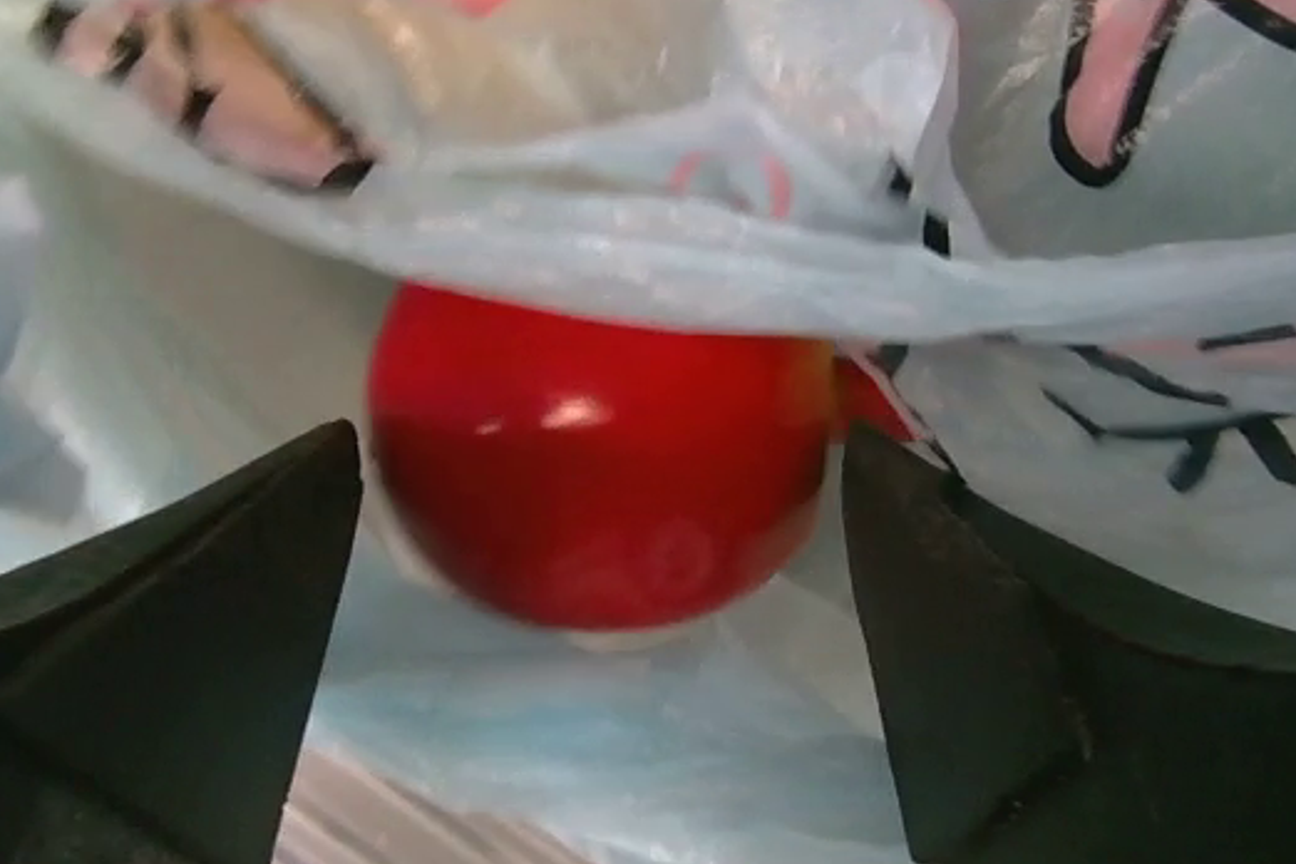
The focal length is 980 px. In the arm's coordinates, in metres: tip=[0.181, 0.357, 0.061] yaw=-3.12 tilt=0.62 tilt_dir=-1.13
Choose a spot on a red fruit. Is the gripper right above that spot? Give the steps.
Red fruit: pixel (602, 477)
Where the gripper would land: (595, 451)
Offset right in the image ≈ 0.009 m
Offset up in the image ≈ 0.008 m, after correcting for the viewing angle (in raw pixels, the point is below the landing spot)
Image right, in the arm's axes = (cos(yaw), sin(yaw)) = (cos(-3.12), sin(-3.12)) = (-1.000, -0.022)
Image up, in the arm's axes = (-sin(yaw), cos(yaw)) = (0.022, -1.000)
Move = offset right × image right + offset up × image up = 0.009 × (-1.000, -0.022) + 0.008 × (0.022, -1.000) = (-0.009, -0.008) m
New position = tip + move = (0.181, 0.357) + (-0.009, -0.008) = (0.172, 0.349) m
Length of the move = √((-0.009)² + (-0.008)²) = 0.012 m
Lined up (within 0.02 m)? 0.012 < 0.02, so yes
